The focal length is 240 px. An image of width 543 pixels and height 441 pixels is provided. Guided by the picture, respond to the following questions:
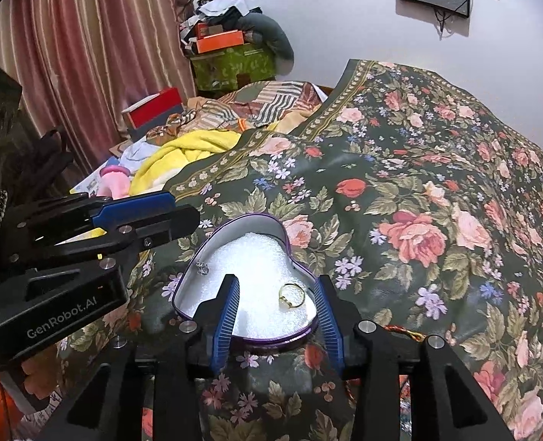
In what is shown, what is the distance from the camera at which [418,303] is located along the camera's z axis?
0.142m

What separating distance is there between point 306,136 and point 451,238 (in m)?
0.344

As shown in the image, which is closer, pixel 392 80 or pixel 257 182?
pixel 257 182

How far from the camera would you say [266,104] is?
0.868 metres

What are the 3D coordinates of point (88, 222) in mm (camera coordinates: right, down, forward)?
(-114, 1, 115)

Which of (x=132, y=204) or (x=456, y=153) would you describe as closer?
(x=132, y=204)

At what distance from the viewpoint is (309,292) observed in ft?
0.517

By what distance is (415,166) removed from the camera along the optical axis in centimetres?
25.5

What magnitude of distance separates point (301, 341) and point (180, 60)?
1837 millimetres

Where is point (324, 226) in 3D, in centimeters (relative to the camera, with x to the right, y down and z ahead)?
(4.7, 0.6, 20.9)

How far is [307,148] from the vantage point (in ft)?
0.953

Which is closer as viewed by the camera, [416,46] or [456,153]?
[456,153]

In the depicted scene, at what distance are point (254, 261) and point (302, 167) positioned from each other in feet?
0.475

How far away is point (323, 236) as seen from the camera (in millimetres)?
204

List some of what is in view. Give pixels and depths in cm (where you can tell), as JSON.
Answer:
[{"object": "gold ring", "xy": [292, 295]}, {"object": "floral cloth", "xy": [453, 185], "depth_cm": 25.6}, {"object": "curtain", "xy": [90, 48]}, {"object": "red-gold bangle", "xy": [415, 335]}, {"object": "heart-shaped tin", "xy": [260, 277], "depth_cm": 16.7}]

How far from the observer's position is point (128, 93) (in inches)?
49.48

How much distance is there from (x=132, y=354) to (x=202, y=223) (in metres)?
0.173

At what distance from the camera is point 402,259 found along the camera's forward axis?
0.163m
